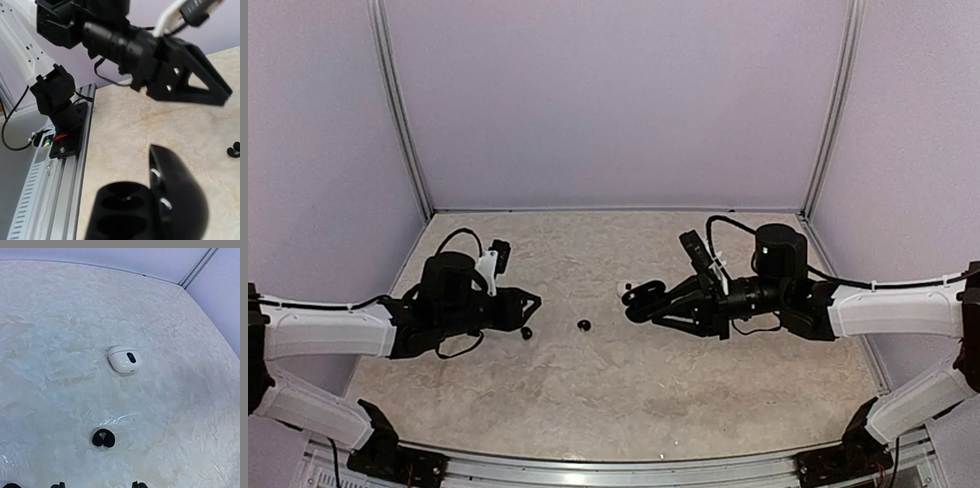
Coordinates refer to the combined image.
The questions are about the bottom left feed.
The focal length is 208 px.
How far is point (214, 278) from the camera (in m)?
0.643
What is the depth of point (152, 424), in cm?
28.9
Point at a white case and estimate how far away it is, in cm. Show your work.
Pixel: (123, 359)
Opposite edges: (108, 359), (142, 359)
Size in the image = 142 - 108 = 34 px
Real size: about 5.3 cm
Depth = focal length * real size / size in the image = 208 * 5.3 / 34 = 32.4 cm
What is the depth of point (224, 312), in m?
0.655
